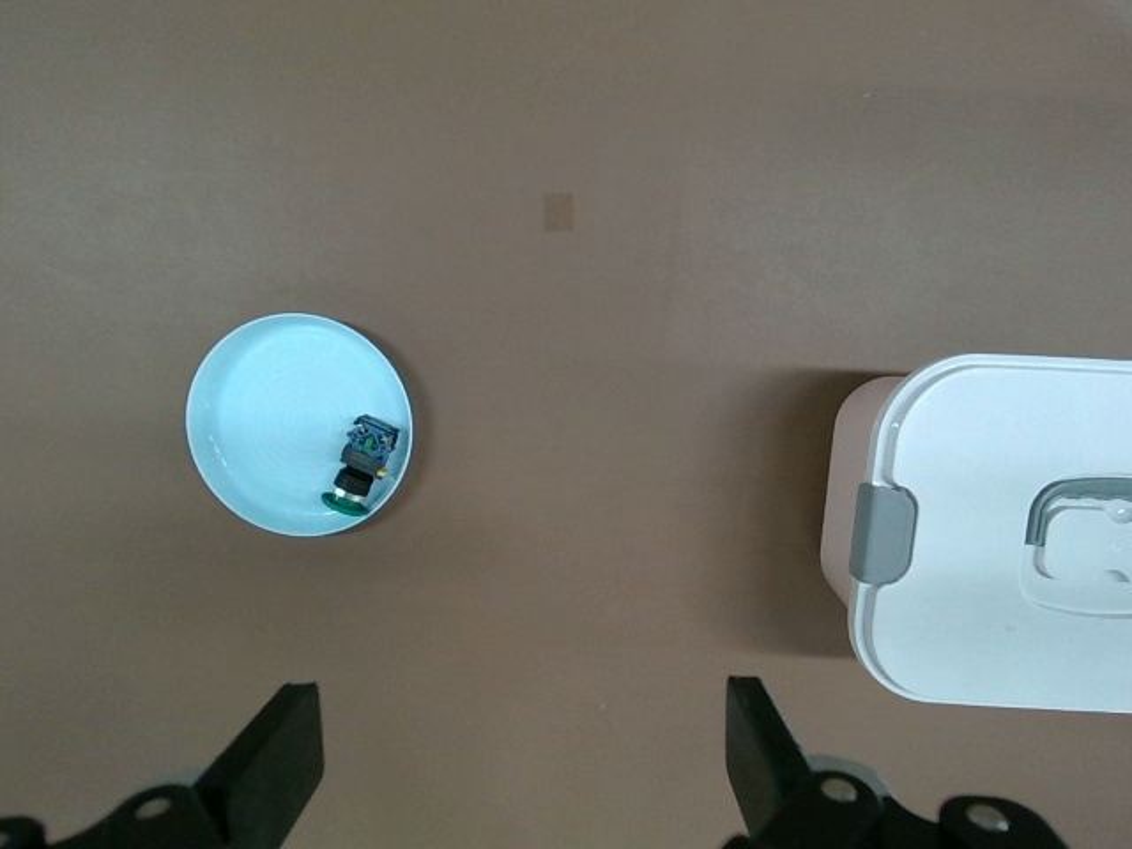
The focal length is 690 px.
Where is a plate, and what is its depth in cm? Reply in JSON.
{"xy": [280, 390], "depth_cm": 57.2}
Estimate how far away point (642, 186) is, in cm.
55.5
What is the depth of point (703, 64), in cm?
54.2
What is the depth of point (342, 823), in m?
0.631
